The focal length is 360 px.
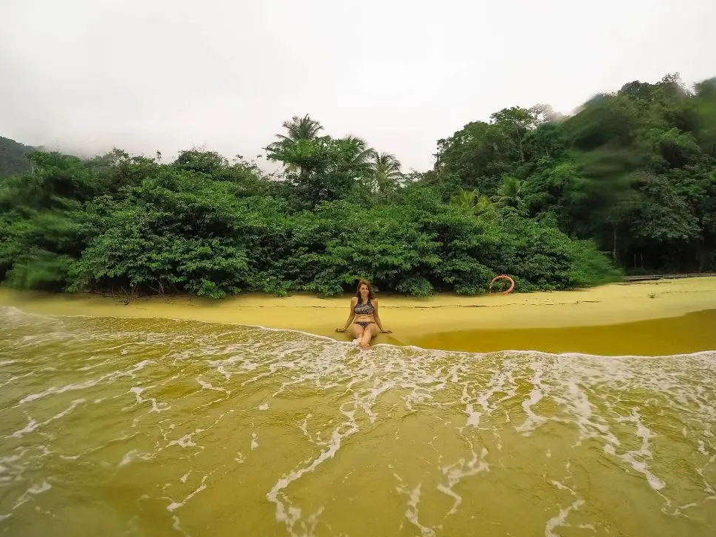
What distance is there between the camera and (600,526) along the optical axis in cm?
228

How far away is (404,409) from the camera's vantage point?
12.7 feet

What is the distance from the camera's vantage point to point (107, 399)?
159 inches

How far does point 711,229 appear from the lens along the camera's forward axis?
19.2 m

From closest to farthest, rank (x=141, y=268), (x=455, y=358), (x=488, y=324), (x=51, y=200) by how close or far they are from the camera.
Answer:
(x=455, y=358)
(x=488, y=324)
(x=141, y=268)
(x=51, y=200)

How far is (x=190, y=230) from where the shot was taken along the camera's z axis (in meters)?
10.5

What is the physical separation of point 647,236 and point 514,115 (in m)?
13.9

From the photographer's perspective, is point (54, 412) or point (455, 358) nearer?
point (54, 412)

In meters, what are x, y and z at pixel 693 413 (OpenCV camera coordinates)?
(3.46, 1.50, 3.70)

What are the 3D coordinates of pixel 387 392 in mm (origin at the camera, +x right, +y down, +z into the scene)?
(354, 1472, 4303)

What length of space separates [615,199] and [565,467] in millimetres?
14045

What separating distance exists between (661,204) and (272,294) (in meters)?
20.5

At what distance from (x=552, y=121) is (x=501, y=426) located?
88.0 ft

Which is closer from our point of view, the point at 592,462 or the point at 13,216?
the point at 592,462

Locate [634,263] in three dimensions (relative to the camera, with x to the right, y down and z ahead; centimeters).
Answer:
(1777, -32, 2290)

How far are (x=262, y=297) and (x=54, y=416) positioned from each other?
21.3 ft

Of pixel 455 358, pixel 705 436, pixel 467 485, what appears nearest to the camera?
pixel 467 485

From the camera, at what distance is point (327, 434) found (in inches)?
133

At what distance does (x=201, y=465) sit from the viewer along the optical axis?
2.90 m

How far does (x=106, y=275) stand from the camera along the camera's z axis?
10.4 meters

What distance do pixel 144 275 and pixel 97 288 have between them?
2431 mm

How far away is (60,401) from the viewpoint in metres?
4.01
